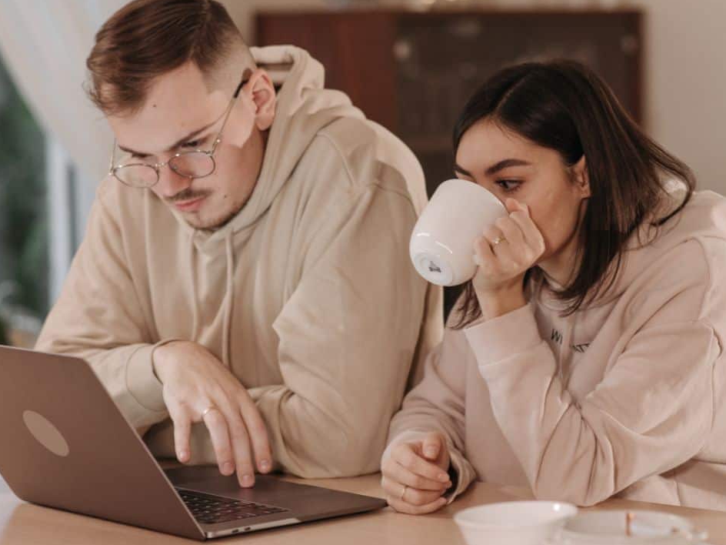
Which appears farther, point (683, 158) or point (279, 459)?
point (683, 158)

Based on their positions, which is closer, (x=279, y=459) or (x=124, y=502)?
(x=124, y=502)

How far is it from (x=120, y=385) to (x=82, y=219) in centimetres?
190

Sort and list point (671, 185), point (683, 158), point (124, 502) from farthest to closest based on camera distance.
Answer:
point (683, 158) > point (671, 185) > point (124, 502)

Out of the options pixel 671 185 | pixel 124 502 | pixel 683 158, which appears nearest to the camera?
pixel 124 502

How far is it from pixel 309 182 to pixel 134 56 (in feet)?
0.97

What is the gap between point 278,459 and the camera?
60.9 inches

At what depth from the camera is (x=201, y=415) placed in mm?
1478

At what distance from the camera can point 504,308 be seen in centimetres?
139

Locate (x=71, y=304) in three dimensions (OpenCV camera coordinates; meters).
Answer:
(-0.43, 0.05, 1.76)

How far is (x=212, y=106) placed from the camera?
1.60 metres

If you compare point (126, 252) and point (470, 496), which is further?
point (126, 252)

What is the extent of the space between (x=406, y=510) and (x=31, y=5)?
212 centimetres

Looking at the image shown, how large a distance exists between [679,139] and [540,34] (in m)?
0.55

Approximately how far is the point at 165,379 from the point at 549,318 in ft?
1.64

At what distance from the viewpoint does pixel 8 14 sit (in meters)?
2.99

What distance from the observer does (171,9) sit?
1.60 meters

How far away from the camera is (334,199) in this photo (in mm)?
1618

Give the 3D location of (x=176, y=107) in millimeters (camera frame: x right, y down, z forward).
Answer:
(-244, -216, 1555)

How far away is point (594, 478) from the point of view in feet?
4.34

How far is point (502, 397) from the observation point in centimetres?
136

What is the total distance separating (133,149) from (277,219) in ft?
0.74

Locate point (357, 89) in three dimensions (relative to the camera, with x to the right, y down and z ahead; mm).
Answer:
(-17, -528, 3437)
